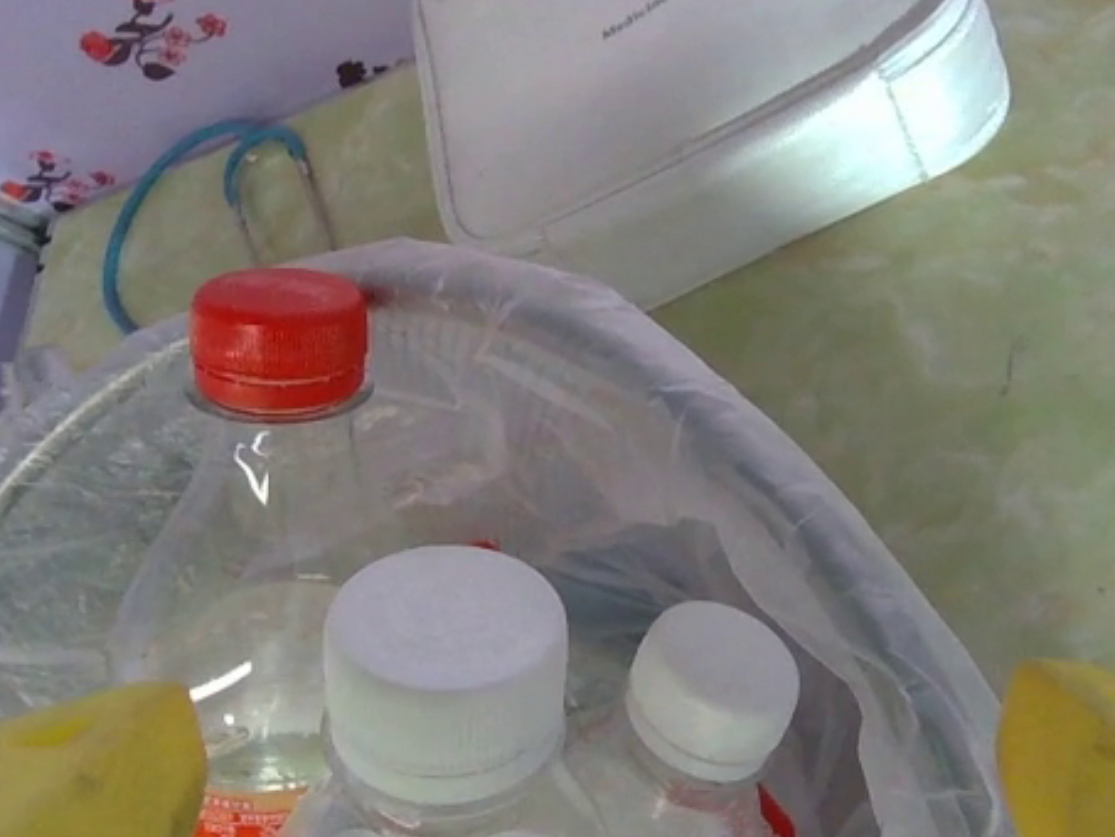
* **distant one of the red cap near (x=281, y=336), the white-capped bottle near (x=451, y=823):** the red cap
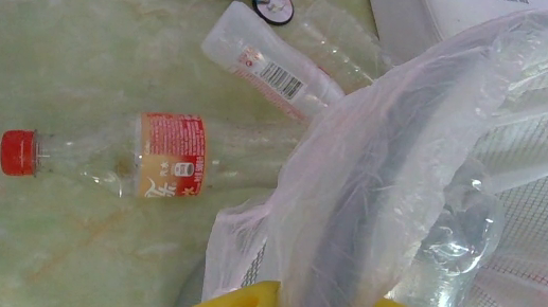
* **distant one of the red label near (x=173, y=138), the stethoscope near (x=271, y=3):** the stethoscope
